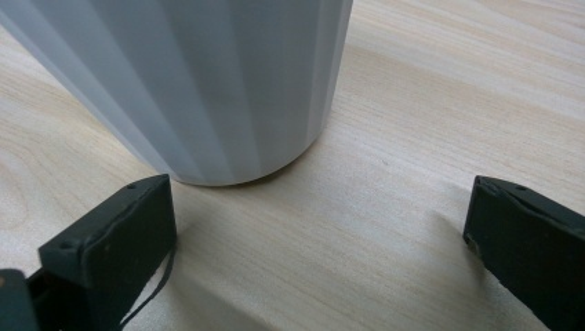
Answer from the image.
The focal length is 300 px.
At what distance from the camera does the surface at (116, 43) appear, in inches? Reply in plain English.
The distance from the camera to the surface at (116, 43) is 1.9 in.
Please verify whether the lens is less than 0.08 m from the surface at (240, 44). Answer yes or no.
Yes
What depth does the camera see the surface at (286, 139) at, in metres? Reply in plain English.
The depth of the surface at (286, 139) is 0.088 m.
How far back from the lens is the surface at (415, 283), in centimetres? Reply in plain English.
The distance between the lens and the surface at (415, 283) is 9.2 cm.
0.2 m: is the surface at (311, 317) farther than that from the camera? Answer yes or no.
No
